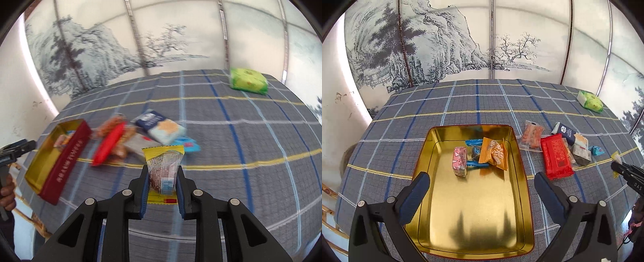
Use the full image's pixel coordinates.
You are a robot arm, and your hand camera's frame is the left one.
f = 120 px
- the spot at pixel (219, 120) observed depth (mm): 253
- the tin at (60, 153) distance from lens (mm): 212
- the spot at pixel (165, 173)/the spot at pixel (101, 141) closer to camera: spot at pixel (165, 173)
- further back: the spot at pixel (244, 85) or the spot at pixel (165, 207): spot at pixel (244, 85)
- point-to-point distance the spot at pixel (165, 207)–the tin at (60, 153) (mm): 250
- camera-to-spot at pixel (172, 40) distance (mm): 531
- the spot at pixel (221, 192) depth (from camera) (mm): 149
